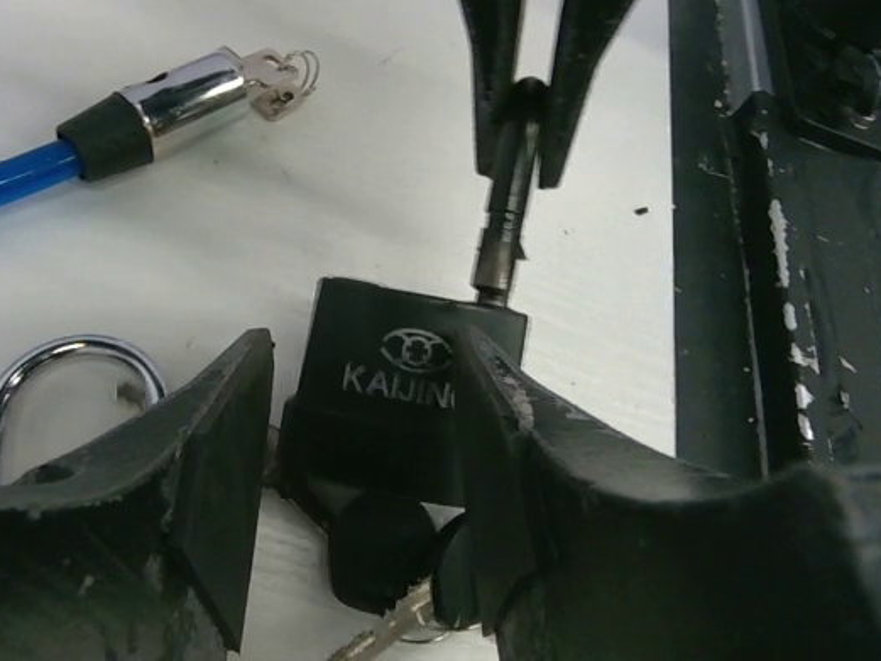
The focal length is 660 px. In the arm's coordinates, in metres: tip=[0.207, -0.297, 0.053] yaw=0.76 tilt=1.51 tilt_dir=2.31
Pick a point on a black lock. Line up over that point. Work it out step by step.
Black lock: at (367, 423)
Going straight down, the gripper lands at: (361, 339)
Error right in the picture ≈ 0.003 m
Error up in the picture ≈ -0.017 m
Picture right, in the arm's axes = (cos(yaw), sin(yaw)) = (cos(0.76), sin(0.76)) = (0.725, 0.689)
Picture up, in the arm's axes = (-sin(yaw), cos(yaw)) = (-0.689, 0.725)
Move = error right × picture right + error up × picture up = 0.003 × (0.725, 0.689) + (-0.017) × (-0.689, 0.725) = (0.014, -0.010) m
Target = tip + move = (0.207, -0.297) + (0.014, -0.010) = (0.221, -0.307) m
Length of the move = √(0.014² + (-0.010)²) = 0.017 m
Lined up already (within 0.02 m)? 0.017 < 0.02, so yes
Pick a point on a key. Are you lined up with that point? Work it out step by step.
Key: at (413, 614)
Going straight down, the gripper lands at: (361, 339)
Error right in the picture ≈ 0.017 m
Error up in the picture ≈ -0.052 m
Picture right, in the arm's axes = (cos(yaw), sin(yaw)) = (cos(0.76), sin(0.76)) = (0.725, 0.689)
Picture up, in the arm's axes = (-sin(yaw), cos(yaw)) = (-0.689, 0.725)
Move = error right × picture right + error up × picture up = 0.017 × (0.725, 0.689) + (-0.052) × (-0.689, 0.725) = (0.048, -0.026) m
Target = tip + move = (0.207, -0.297) + (0.048, -0.026) = (0.255, -0.323) m
Length of the move = √(0.048² + (-0.026)²) = 0.055 m
Lined up (within 0.02 m)? 0.055 ≥ 0.02, so no
